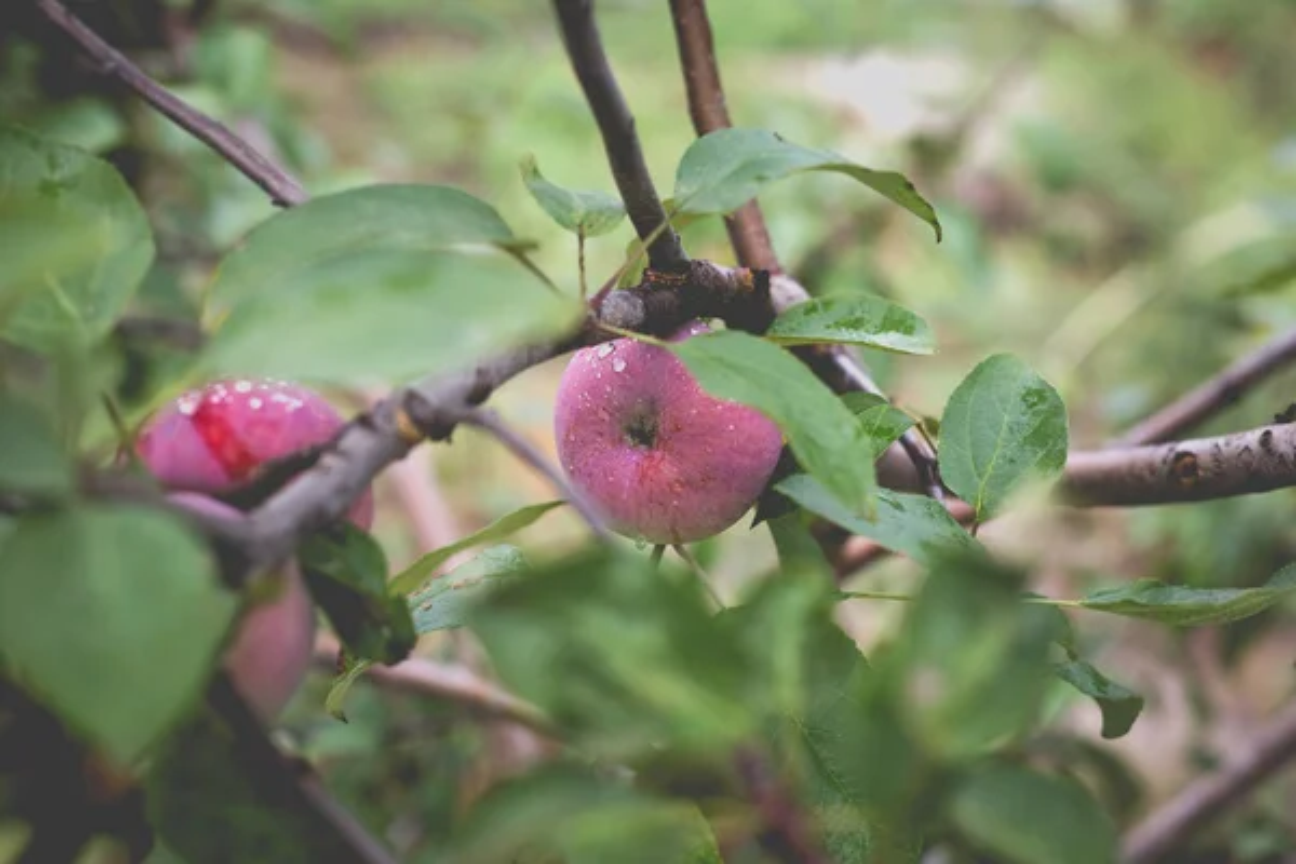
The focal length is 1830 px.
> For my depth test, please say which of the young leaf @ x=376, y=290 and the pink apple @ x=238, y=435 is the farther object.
pink apple
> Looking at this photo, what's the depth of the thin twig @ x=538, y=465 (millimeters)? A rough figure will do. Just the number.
534
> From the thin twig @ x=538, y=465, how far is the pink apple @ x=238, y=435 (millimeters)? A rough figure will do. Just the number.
91
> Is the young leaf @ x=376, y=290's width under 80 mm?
yes
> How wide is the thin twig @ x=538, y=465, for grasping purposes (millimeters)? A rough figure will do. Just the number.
4
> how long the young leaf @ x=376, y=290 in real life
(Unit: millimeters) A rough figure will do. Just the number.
73
